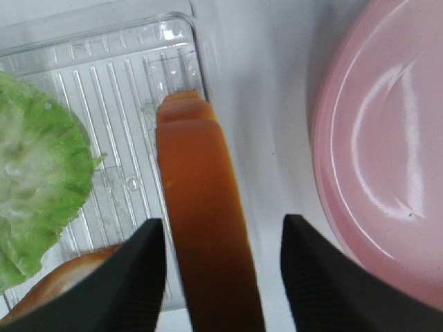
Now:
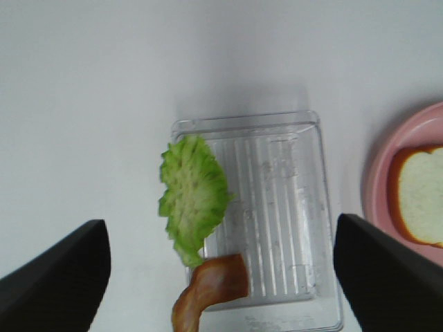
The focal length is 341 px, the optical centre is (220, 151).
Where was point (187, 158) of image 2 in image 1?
out of view
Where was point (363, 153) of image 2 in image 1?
[312, 66]
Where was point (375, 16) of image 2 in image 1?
out of view
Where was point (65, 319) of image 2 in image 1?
on the gripper
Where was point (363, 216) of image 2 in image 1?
[316, 170]
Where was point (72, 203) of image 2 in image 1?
out of view
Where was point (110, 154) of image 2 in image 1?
out of view
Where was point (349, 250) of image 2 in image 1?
on the gripper
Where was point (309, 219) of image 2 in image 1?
hidden
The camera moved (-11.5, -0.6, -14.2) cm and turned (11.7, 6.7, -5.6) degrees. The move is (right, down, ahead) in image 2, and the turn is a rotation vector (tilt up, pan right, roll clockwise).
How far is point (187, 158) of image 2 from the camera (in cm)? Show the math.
Same point in image 1: out of view, so can't triangulate
Depth by eye ≈ 29.5 cm
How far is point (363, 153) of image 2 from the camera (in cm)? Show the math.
Same point in image 1: (312, 66)
Lens distortion: small
Without the rotation = (312, 66) rotated by (-11.7, -6.7, 5.6) degrees = (273, 145)
Parallax in x = 273 − 363 = -90 px
Pixels from centre = 273 − 220 = 53 px
Depth = (focal length × move right − pixels from centre × move ahead) ÷ parallax = (341 × (-11.5) − 53 × (-14.2)) ÷ (-90) = (-3921.5 − (-752.6)) ÷ (-90) = -3168.9 ÷ (-90) = 35.2 cm
